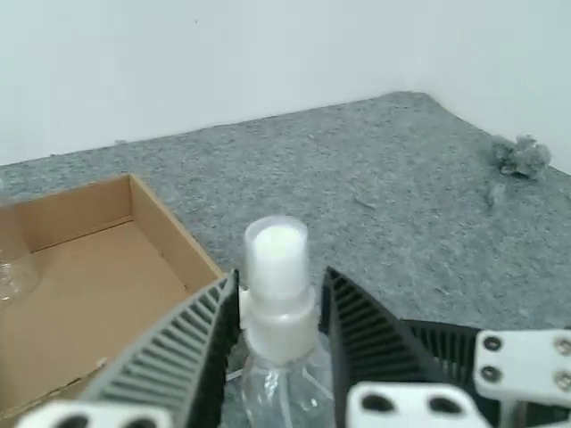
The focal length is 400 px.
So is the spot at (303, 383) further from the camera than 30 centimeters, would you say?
Nope
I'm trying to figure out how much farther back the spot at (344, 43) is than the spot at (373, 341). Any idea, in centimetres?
55.7 centimeters
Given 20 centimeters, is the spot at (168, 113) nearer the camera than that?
Nope
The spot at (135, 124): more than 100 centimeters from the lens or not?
Nope
